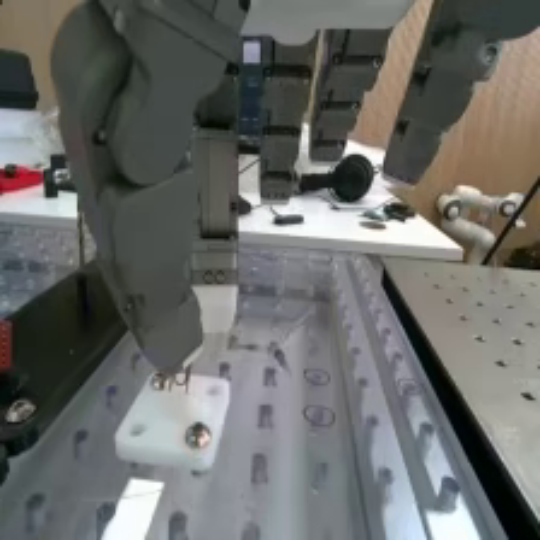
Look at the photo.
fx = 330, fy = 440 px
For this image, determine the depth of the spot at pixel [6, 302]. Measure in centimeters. about 22.5 cm
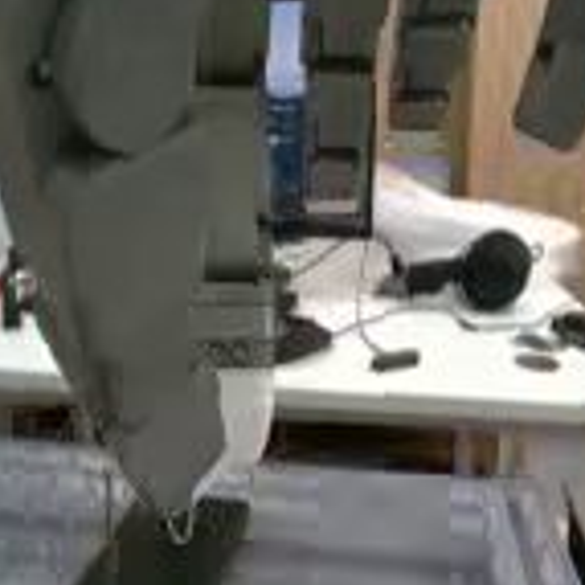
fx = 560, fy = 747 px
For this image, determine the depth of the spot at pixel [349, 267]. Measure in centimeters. about 116.5 cm
